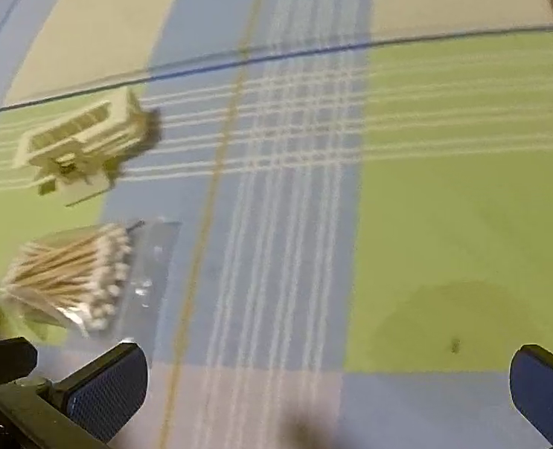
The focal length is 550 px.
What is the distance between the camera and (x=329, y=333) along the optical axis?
0.727ft

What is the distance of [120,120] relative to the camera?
0.964 ft

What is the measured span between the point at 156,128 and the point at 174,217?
0.214 ft

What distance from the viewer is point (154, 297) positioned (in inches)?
10.08

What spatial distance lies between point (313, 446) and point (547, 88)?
19.0 cm

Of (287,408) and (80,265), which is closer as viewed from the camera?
(287,408)

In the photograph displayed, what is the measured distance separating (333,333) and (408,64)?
0.142m

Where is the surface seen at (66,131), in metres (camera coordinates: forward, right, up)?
(0.313, -0.125, 0.054)

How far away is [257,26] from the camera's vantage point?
32.4cm

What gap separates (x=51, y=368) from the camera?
26.3 centimetres

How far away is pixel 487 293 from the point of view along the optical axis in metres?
0.204

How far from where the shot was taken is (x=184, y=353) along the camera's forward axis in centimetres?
24.1

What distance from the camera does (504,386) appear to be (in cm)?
18.5

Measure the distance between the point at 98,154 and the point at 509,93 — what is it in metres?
0.219

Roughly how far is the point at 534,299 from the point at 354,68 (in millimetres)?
152

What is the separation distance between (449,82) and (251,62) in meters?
0.116

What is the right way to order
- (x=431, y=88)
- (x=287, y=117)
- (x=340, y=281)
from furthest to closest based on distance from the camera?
(x=287, y=117)
(x=431, y=88)
(x=340, y=281)

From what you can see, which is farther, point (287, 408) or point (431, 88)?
point (431, 88)

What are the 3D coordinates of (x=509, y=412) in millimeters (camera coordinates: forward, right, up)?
(180, 82, -68)

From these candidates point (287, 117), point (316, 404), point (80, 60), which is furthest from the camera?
point (80, 60)

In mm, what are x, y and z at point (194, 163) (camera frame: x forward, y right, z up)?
(292, -43, 32)

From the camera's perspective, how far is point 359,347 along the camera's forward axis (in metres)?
0.214
